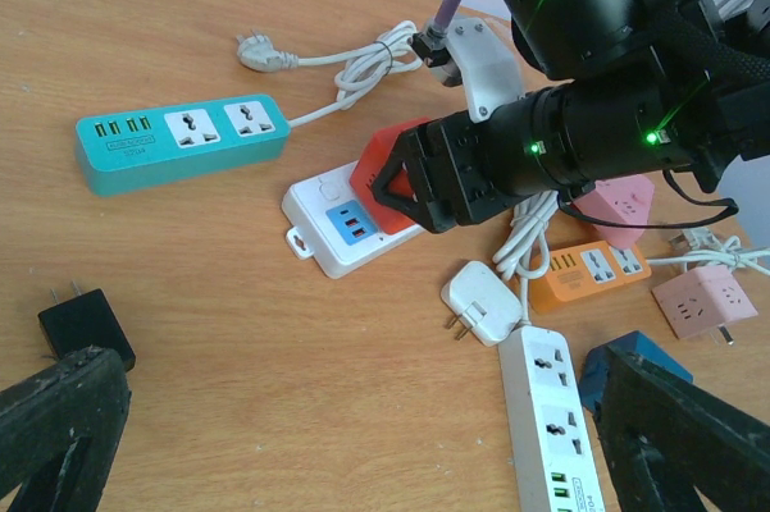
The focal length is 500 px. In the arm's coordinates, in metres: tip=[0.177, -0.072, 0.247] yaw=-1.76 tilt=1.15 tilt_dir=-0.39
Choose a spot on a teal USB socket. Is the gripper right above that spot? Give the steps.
Teal USB socket: pixel (133, 150)
Where the gripper would land: (174, 506)
Offset right in the image ~ -0.080 m
Offset up in the image ~ 0.209 m
Image right, in the arm's axes = (cos(yaw), sin(yaw)) = (cos(-1.76), sin(-1.76)) = (-0.188, -0.982)
Image up, in the arm's axes = (-sin(yaw), cos(yaw)) = (0.982, -0.188)
Move = offset right * image right + offset up * image up = -0.080 * (-0.188, -0.982) + 0.209 * (0.982, -0.188) = (0.220, 0.039) m
Goal = tip + move = (0.177, -0.072) + (0.220, 0.039) = (0.397, -0.033) m
Length of the move = sqrt(0.220**2 + 0.039**2) = 0.223 m
Lined up (within 0.02 m)? 0.223 >= 0.02, so no
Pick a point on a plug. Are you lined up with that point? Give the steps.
Plug: pixel (481, 301)
Where the gripper would land: (174, 506)
Offset right in the image ~ 0.214 m
Offset up in the image ~ 0.161 m
Image right, in the arm's axes = (cos(yaw), sin(yaw)) = (cos(-1.76), sin(-1.76)) = (-0.188, -0.982)
Image up, in the arm's axes = (-sin(yaw), cos(yaw)) = (0.982, -0.188)
Move = offset right * image right + offset up * image up = 0.214 * (-0.188, -0.982) + 0.161 * (0.982, -0.188) = (0.118, -0.240) m
Goal = tip + move = (0.177, -0.072) + (0.118, -0.240) = (0.295, -0.312) m
Length of the move = sqrt(0.118**2 + (-0.240)**2) = 0.267 m
Lined up (within 0.02 m)? 0.267 >= 0.02, so no
